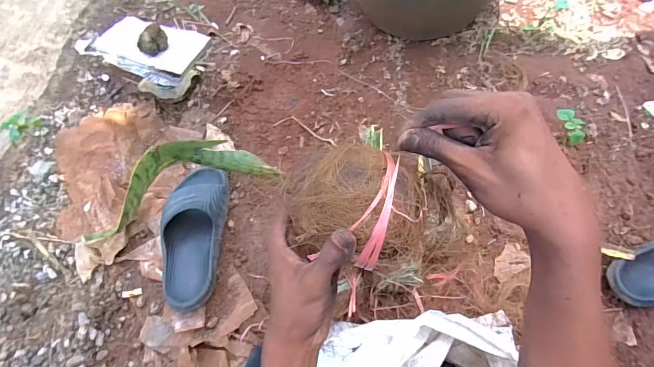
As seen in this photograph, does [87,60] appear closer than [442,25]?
No

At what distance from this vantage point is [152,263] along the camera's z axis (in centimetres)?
73.5

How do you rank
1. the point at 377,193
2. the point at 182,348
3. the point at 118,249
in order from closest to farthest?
the point at 377,193, the point at 182,348, the point at 118,249

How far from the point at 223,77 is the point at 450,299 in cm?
71.7

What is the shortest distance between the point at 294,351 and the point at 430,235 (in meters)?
0.388

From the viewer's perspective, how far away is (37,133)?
2.983 feet

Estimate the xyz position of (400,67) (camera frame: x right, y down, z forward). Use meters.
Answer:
(0.177, -0.280, 0.940)

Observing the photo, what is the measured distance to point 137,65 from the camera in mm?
813

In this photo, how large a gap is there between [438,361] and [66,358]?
61.3 cm

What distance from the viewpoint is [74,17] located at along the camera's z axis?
3.569 feet

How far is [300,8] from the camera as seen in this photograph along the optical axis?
1093 mm

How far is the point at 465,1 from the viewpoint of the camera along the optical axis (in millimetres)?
833

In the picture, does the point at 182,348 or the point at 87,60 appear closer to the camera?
the point at 182,348

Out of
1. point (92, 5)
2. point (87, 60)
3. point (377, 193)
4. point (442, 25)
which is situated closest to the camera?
point (377, 193)

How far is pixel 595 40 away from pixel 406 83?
0.508 meters

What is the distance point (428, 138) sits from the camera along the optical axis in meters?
0.269

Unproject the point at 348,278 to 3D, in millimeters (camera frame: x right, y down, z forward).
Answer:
(34, 151, 617)

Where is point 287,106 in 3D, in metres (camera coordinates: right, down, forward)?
(-0.093, -0.182, 0.921)

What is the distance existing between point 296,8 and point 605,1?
83.3 centimetres

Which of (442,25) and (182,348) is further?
(442,25)

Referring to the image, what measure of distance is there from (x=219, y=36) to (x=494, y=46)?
70.8cm

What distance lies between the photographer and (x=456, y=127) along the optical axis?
0.907 feet

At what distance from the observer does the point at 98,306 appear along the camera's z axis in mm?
698
